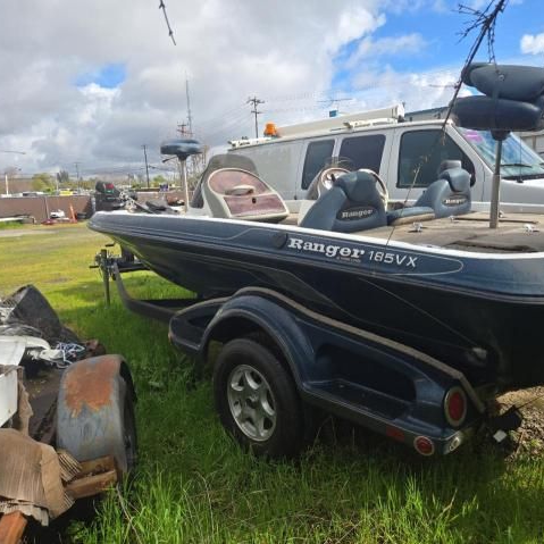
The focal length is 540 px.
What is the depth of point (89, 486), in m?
2.238
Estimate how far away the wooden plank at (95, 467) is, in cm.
232.8
